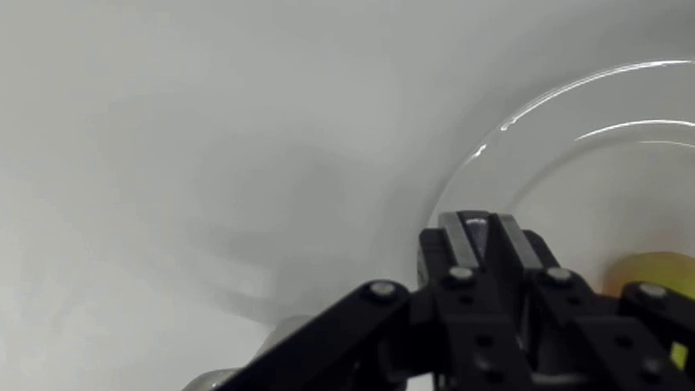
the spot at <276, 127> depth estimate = 32.6 cm
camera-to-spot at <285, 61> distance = 31.2 cm
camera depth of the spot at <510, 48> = 29.2 cm
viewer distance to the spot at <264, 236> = 35.2 cm
